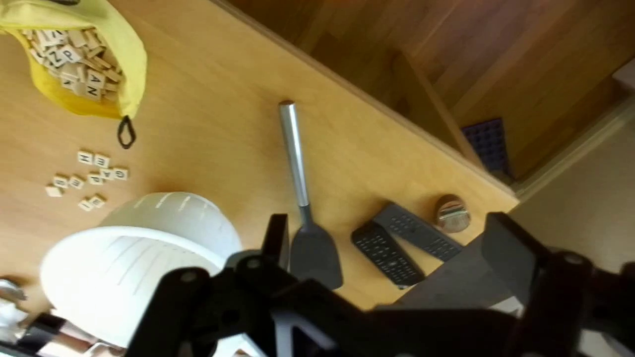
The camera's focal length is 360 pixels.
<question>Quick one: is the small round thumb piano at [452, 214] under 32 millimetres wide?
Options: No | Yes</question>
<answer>No</answer>
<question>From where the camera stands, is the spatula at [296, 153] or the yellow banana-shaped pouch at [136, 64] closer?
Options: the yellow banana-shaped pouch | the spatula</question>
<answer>the yellow banana-shaped pouch</answer>
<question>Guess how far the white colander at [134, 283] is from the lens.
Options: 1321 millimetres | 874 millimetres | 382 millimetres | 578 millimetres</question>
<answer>578 millimetres</answer>
